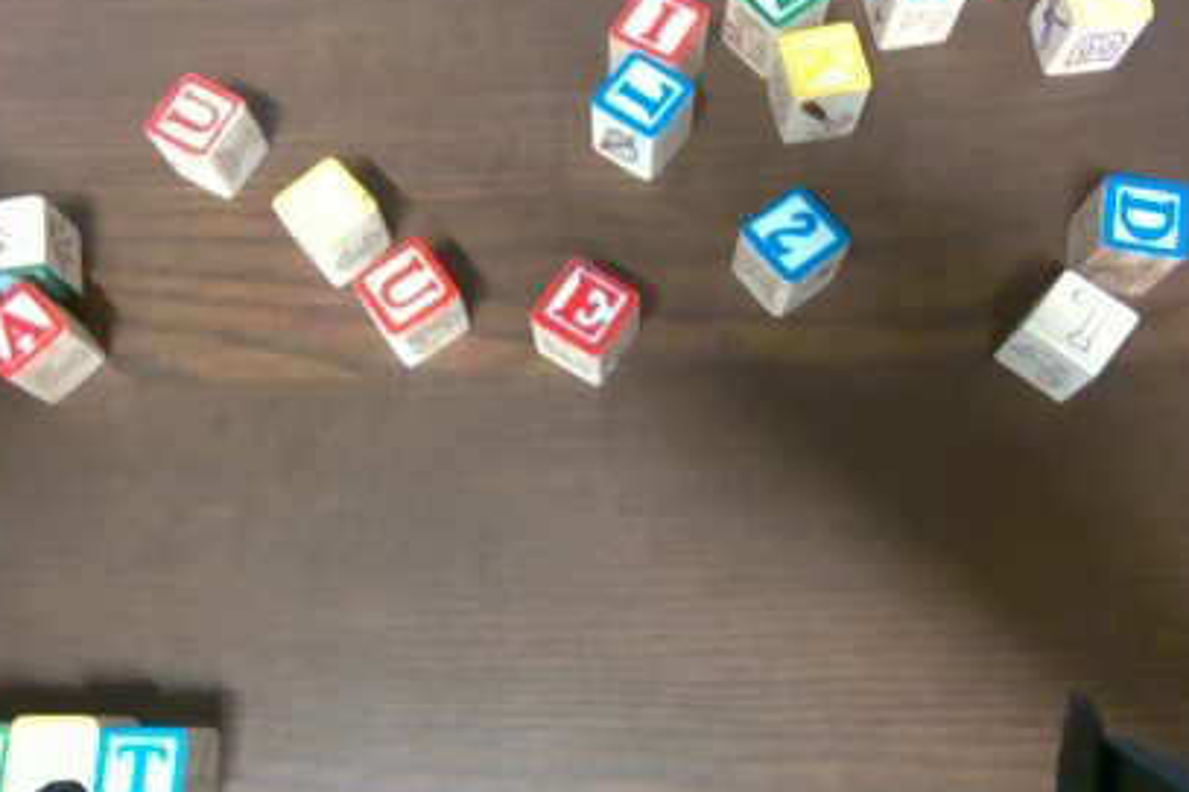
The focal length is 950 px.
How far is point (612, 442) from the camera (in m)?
0.363
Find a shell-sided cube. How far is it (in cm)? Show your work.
Pixel: (328, 214)
Edges: (301, 249), (366, 191)
Apparent size = sqrt((366 - 301)**2 + (249 - 191)**2) = 87 px
Actual size ~ 3.3 cm
Distance from the camera = focal length * actual size / apparent size = 950 * 3.3 / 87 = 36.0 cm
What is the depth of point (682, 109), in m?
0.363
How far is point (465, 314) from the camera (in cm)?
37.8
